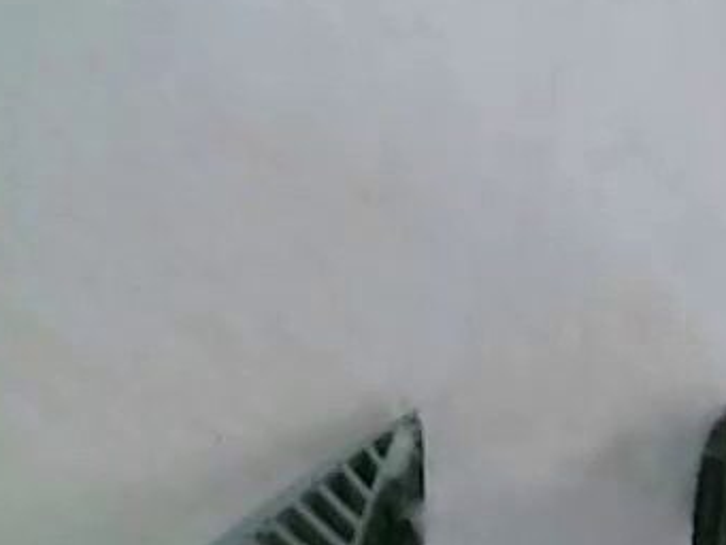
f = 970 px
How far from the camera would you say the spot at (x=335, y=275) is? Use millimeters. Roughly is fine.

137

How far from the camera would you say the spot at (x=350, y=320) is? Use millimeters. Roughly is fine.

139

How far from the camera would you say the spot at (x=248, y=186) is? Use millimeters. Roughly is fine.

135

